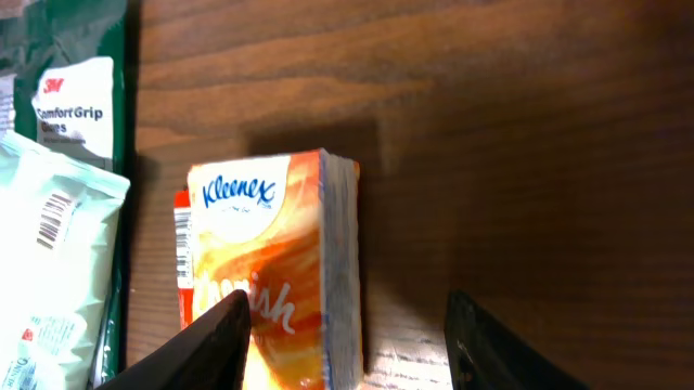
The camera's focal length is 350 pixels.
(1) Horizontally speaking, is the packet at (273, 204) between the barcode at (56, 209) and the right edge of the image?
Solution: yes
(2) Reading across the image the way English is read, which one comes later, the packet at (273, 204) or the barcode?
Solution: the packet
(3) Were the green package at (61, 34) dragged directly away from the gripper, would it drift right or left in this view?
Solution: left
(4) In the camera view, is neither 'the gripper is right of the green package' nor 'the green package is left of the gripper' false?
Solution: yes
